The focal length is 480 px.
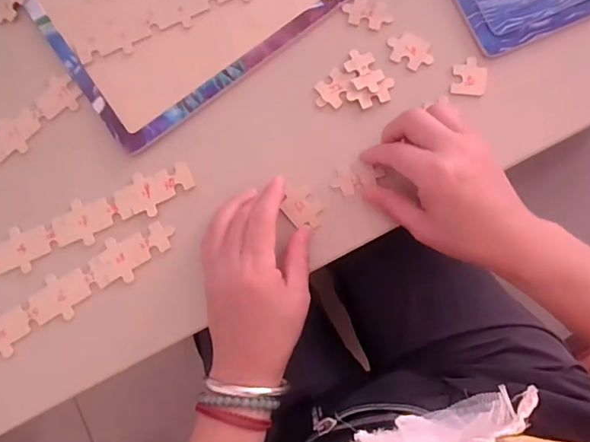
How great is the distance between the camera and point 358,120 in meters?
0.38

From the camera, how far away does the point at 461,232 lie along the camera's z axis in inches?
12.27

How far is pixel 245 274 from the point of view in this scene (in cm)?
31.5

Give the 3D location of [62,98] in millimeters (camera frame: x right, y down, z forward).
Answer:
(-195, -104, 405)

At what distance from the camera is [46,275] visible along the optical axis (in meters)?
0.39

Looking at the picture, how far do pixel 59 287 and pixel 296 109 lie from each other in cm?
23.4

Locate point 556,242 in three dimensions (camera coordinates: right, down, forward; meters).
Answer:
(0.171, 0.014, 0.313)

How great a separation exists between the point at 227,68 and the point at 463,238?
8.96 inches

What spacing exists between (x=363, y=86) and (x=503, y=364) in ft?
0.81

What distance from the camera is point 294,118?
384 mm

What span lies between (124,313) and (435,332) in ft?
0.84

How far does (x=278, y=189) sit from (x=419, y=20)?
0.19 meters

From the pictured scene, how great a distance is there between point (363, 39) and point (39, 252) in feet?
1.02

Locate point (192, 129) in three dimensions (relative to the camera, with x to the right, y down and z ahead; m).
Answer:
(-0.082, -0.074, 0.389)

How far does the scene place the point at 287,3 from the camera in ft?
1.30

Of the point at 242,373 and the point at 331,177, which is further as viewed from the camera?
the point at 331,177

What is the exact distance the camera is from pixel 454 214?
30.9 centimetres

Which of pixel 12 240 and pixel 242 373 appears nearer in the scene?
pixel 242 373

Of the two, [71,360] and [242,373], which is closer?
[242,373]

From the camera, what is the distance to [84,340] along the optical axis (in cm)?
38.3

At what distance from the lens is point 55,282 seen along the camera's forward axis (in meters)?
0.38
